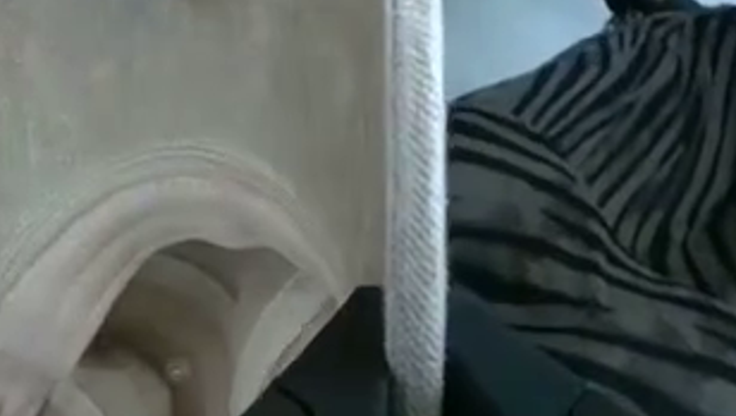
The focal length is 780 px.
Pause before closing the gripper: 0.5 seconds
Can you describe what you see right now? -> I see a close-up of beige material with a curved opening on the left, a pale upright bar, and dark patterned material on the right.
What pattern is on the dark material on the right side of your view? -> Stripes
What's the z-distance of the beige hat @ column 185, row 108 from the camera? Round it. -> It's about 0.15 meters away.
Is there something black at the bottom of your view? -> Yes, there is.
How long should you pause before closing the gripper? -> 0.5 seconds
